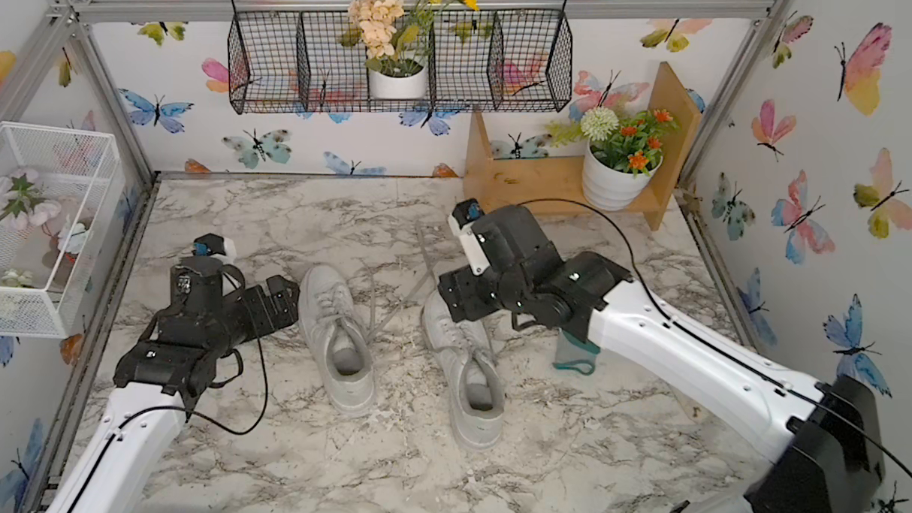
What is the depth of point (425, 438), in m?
0.879
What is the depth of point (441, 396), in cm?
92.0
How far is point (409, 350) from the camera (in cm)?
97.4
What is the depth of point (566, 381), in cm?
93.7
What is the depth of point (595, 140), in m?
1.018
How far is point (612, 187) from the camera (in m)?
1.024
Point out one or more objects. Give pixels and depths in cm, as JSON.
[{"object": "white wire mesh basket", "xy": [49, 200], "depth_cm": 76.6}, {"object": "white pot orange flowers", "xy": [622, 152], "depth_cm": 99.9}]
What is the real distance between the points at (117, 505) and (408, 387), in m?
0.541
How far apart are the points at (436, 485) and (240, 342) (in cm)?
36.9
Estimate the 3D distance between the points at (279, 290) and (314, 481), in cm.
31.6
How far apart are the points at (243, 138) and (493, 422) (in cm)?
76.6
